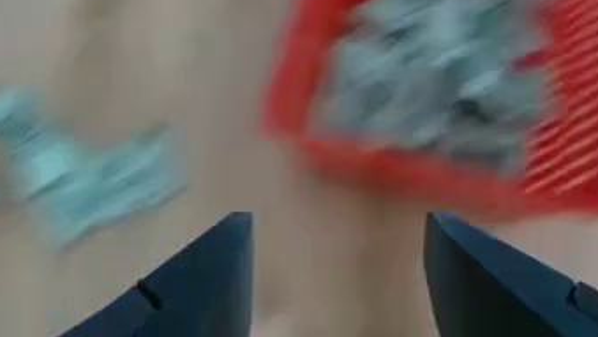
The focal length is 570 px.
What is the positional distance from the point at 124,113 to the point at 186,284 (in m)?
0.182

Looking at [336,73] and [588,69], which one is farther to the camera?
[336,73]

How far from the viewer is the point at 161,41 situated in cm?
25.8

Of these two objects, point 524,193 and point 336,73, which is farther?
point 336,73

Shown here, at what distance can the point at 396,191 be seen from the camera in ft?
0.751

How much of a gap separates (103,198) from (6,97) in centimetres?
6.4

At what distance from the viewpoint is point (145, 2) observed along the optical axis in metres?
0.266

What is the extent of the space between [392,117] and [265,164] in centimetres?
5.6

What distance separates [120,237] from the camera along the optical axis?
225 mm

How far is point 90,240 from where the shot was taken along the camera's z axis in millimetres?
224

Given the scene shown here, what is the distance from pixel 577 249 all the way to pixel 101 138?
0.196m

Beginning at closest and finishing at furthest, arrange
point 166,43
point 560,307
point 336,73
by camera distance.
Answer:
point 560,307 < point 336,73 < point 166,43

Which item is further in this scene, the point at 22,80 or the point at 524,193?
the point at 22,80

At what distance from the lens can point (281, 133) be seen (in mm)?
180

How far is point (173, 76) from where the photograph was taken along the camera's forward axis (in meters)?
0.251

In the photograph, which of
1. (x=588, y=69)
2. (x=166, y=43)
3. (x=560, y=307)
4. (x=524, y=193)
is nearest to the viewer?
(x=560, y=307)

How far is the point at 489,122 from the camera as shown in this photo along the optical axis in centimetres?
21.3

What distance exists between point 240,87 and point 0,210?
4.29 inches

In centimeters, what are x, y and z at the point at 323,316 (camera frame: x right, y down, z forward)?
(0.9, 5.4, 21.4)

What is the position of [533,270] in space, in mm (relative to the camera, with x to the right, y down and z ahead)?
(32, 14, 78)

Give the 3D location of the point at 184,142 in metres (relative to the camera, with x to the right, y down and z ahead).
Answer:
(-0.048, -0.011, 0.240)

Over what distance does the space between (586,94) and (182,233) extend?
0.520ft

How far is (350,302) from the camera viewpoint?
0.216 meters
